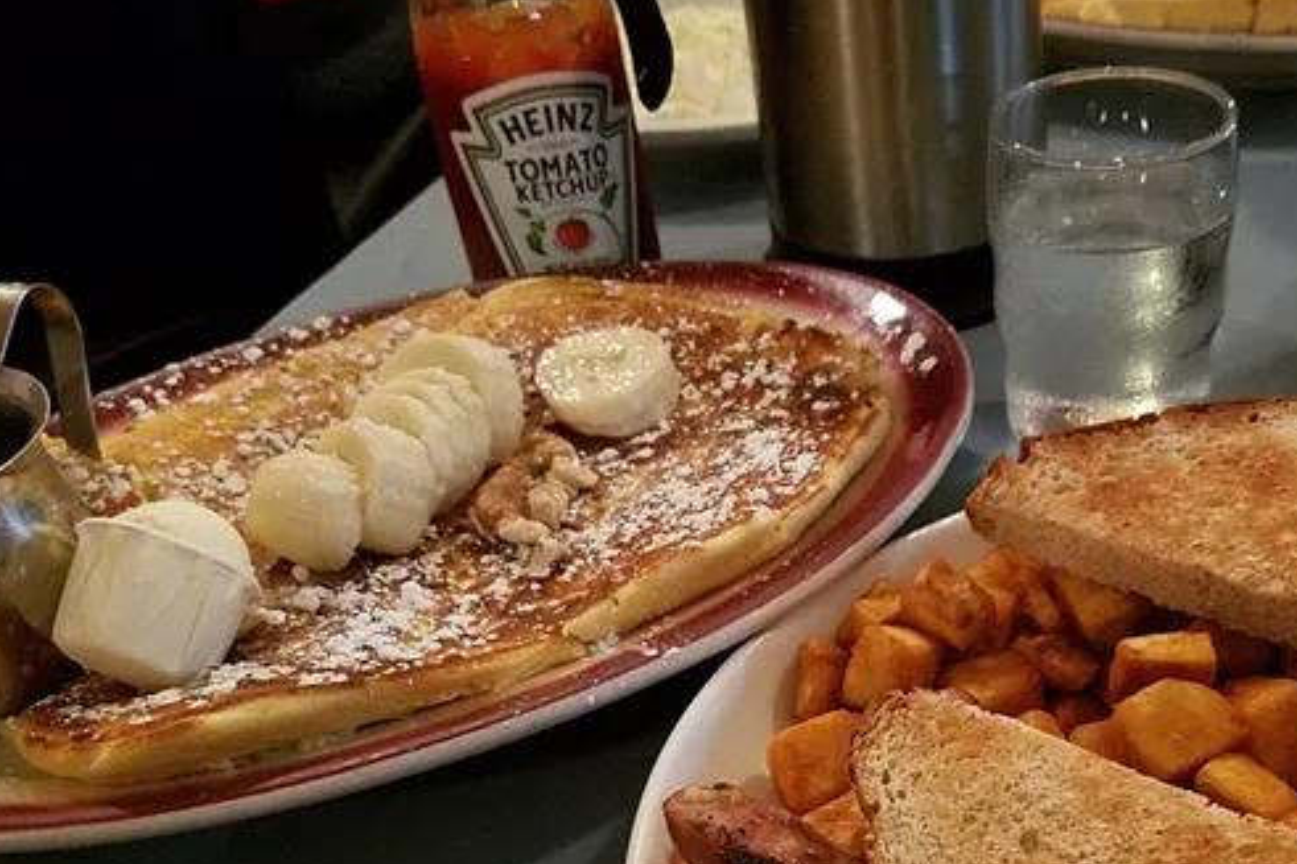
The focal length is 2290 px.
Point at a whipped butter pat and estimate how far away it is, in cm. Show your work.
Position in the image: (154, 595)
Opposite edges: (62, 651), (241, 540)
Size in the image = sqrt((241 - 62)^2 + (651 - 540)^2) = 211 px
True size ≈ 4.4 cm
Distance = focal length * true size / size in the image = 2290 * 4.4 / 211 = 47.8 cm
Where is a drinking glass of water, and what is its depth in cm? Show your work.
Position in the image: (1110, 241)
Opposite edges: (1086, 424), (1129, 67)
Size in the image = sqrt((1129 - 1086)^2 + (424 - 67)^2) = 360 px
True size ≈ 9.0 cm
Distance = focal length * true size / size in the image = 2290 * 9.0 / 360 = 57.2 cm
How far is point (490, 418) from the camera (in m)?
0.556
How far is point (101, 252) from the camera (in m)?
0.838
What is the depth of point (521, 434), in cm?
57.0
